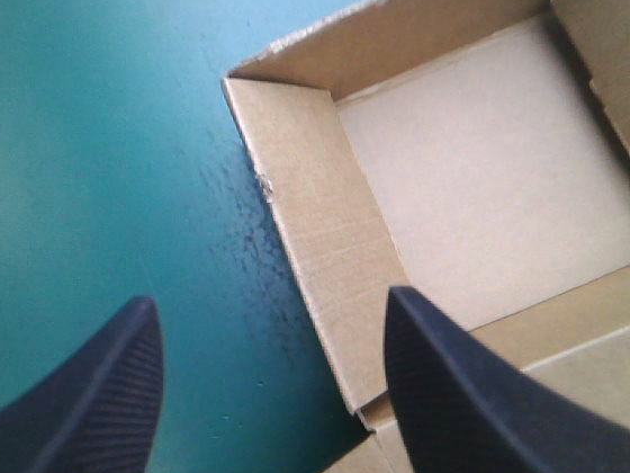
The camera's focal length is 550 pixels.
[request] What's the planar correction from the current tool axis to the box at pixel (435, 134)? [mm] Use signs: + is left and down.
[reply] -119, 32
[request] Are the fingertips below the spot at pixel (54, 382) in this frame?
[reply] no
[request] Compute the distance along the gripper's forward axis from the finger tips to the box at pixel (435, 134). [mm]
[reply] 274
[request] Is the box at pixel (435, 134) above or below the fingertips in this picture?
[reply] above
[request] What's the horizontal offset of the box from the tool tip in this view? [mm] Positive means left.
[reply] -119
